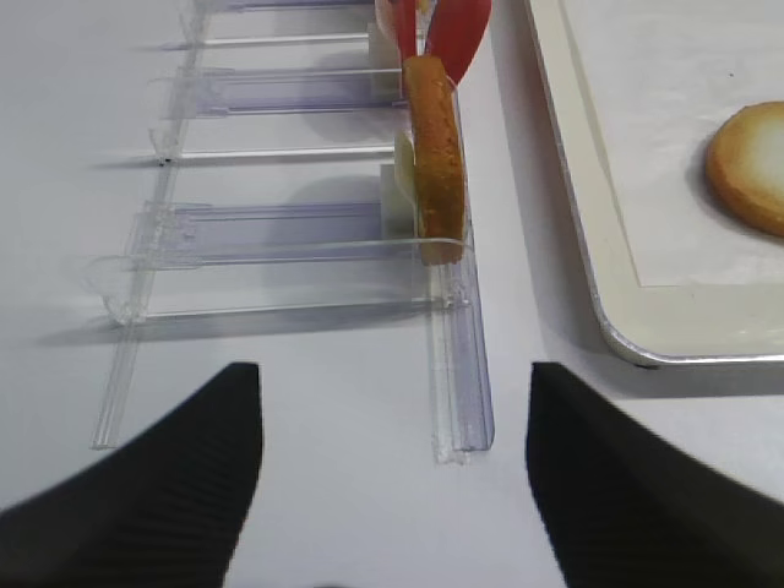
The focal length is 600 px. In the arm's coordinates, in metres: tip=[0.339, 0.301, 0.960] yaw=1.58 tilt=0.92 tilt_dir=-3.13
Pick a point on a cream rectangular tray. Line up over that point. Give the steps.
Cream rectangular tray: at (684, 324)
Going straight down, the gripper lands at: (396, 525)
Error right in the image ≈ 0.144 m
Error up in the image ≈ 0.091 m
Image right, in the arm's axes = (cos(yaw), sin(yaw)) = (cos(1.58), sin(1.58)) = (-0.009, 1.000)
Image up, in the arm's axes = (-sin(yaw), cos(yaw)) = (-1.000, -0.009)
Move = error right × image right + error up × image up = 0.144 × (-0.009, 1.000) + 0.091 × (-1.000, -0.009) = (-0.092, 0.143) m
Target = tip + move = (0.339, 0.301) + (-0.092, 0.143) = (0.247, 0.444) m
Length of the move = √((-0.092)² + 0.143²) = 0.170 m
Lined up before moving (within 0.02 m)? 0.170 ≥ 0.02, so no
